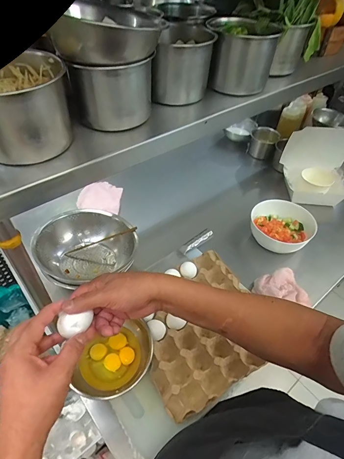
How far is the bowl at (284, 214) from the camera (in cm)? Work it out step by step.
Edge pixels: (250, 225), (317, 225)
Real span ≈ 20.8 cm
Span in pixels = 317 - 250 = 67 px
Focal length ≈ 290 px
Distance = focal length × real span / span in pixels = 290 × 20.8 / 67 = 90.0 cm
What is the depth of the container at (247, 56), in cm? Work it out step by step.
Edge pixels: (243, 17), (243, 96)
Real span ≈ 13.4 cm
Span in pixels = 96 - 17 = 79 px
Distance = focal length × real span / span in pixels = 290 × 13.4 / 79 = 49.2 cm
